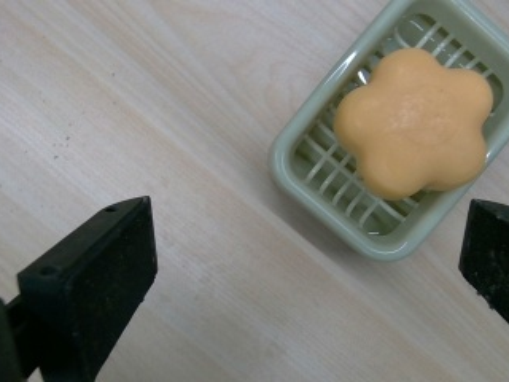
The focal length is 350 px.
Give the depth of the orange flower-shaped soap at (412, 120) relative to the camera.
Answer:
Around 141 mm.
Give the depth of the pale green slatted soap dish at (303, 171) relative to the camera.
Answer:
Around 178 mm.
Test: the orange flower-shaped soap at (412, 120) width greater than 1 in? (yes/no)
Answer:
Yes.
